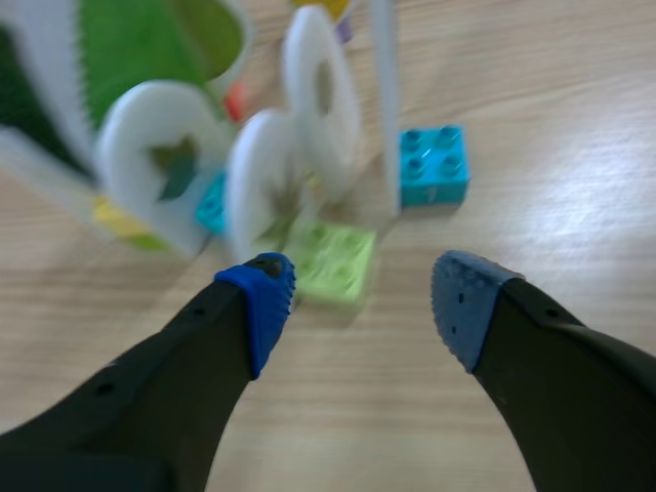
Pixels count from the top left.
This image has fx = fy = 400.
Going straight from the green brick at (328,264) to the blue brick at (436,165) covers 2.6 inches.
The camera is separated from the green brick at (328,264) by 6.8 inches.
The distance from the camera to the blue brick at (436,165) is 7.2 inches.
